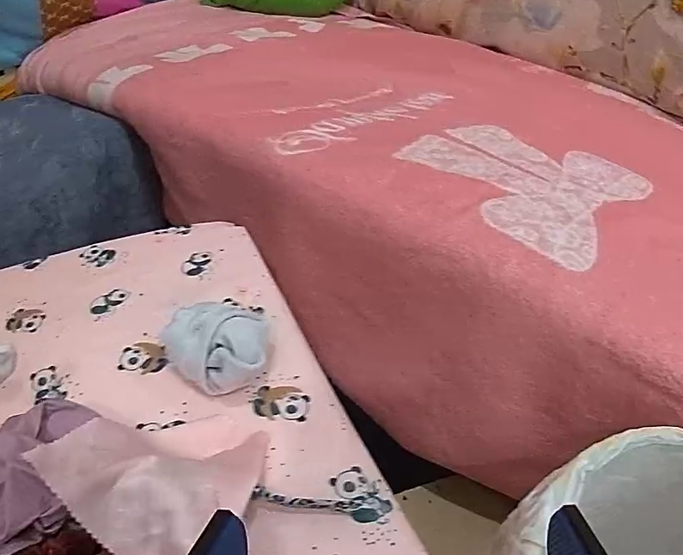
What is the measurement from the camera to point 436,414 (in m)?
0.46

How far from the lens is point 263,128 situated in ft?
1.75

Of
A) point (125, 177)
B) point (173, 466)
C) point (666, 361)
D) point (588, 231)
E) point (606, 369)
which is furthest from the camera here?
point (125, 177)

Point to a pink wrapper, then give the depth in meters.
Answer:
(155, 477), 0.236 meters

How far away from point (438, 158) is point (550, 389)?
24.3 centimetres

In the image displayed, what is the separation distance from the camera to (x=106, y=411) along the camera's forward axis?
0.30m

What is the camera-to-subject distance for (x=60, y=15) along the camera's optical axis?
2.710 ft

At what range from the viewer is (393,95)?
646 mm

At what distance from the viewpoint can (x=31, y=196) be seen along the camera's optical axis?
591mm

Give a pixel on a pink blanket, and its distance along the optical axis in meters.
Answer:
(559, 296), 0.365 meters

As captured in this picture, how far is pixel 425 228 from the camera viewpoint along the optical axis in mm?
418

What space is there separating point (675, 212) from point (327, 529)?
0.49 metres

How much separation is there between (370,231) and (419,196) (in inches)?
1.98

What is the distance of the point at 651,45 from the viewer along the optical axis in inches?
29.57

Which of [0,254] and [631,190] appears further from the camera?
[0,254]

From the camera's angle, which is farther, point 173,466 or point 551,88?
point 551,88

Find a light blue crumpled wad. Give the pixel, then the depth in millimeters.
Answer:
[220, 344], 297 millimeters

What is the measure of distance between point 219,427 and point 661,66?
2.989 ft

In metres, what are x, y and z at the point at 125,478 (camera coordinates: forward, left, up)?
(0.231, 0.109, -0.094)

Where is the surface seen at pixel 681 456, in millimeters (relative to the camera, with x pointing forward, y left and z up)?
(295, -235, -116)
